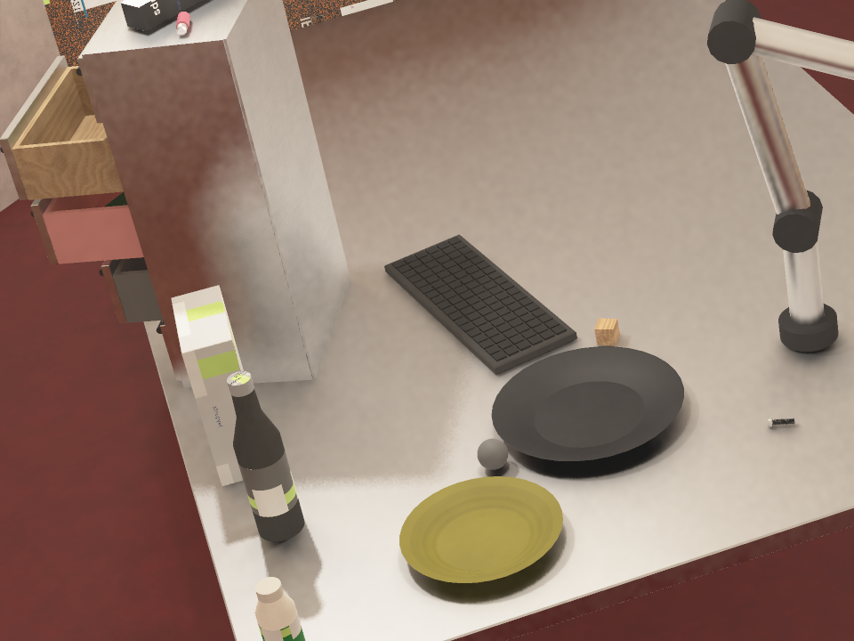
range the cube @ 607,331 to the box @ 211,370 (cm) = 56
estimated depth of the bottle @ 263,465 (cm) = 243
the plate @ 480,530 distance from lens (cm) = 243
